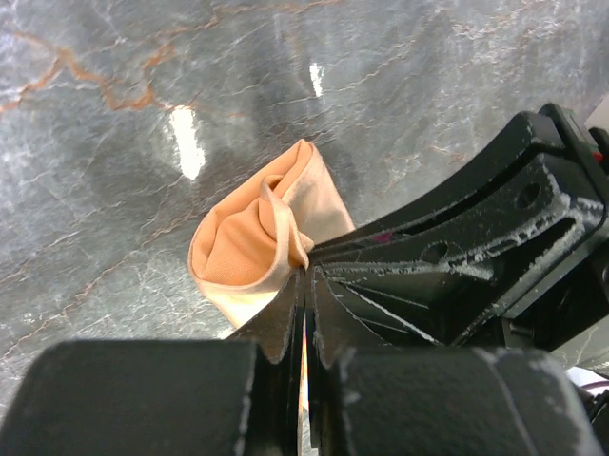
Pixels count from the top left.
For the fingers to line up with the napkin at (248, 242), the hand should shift 22 mm left.
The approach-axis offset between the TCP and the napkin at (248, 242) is 8 mm.
